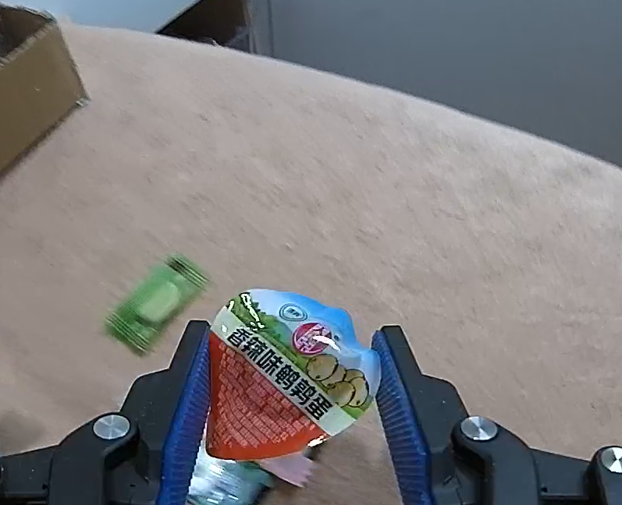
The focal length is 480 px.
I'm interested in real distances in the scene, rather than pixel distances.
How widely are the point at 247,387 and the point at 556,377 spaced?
0.125 m

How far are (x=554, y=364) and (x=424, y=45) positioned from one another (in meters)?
0.616

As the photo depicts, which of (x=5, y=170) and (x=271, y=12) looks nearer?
(x=5, y=170)

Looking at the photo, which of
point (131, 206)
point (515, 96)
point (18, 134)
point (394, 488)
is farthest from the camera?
point (515, 96)

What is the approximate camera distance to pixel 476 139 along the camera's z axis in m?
0.238

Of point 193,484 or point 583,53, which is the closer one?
point 193,484

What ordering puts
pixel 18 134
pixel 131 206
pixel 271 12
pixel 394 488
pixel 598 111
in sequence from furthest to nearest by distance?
pixel 271 12 → pixel 598 111 → pixel 18 134 → pixel 131 206 → pixel 394 488

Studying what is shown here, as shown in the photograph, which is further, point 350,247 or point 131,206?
point 131,206

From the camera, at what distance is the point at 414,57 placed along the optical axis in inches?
27.26

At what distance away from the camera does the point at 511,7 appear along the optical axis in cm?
54.2

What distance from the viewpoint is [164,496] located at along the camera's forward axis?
68 millimetres

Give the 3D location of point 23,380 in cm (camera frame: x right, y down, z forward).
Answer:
(-12.6, 6.0, 18.0)

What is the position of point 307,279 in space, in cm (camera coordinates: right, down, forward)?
(-0.2, 1.1, 20.2)

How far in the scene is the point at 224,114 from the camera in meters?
0.266

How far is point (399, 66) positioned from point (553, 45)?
0.257 m

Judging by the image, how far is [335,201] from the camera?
22.3cm

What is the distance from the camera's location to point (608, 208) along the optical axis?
206mm

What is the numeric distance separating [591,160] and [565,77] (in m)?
0.454

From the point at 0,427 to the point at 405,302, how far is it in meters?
0.182

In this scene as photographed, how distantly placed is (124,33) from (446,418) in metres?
0.374

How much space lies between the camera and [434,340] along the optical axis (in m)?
0.181

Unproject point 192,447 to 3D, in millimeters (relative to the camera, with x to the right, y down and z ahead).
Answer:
(-23, 39, 87)

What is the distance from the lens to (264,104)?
26.7cm
